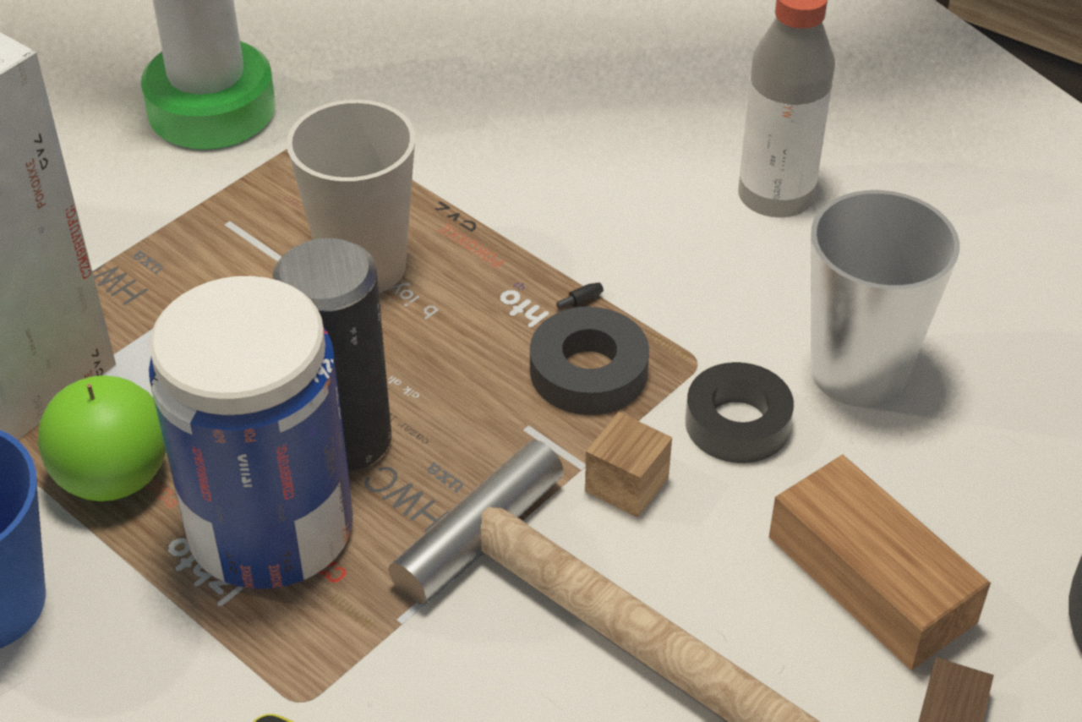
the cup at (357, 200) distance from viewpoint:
981 millimeters
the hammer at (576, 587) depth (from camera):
867 millimeters
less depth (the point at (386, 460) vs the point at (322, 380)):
The point at (322, 380)
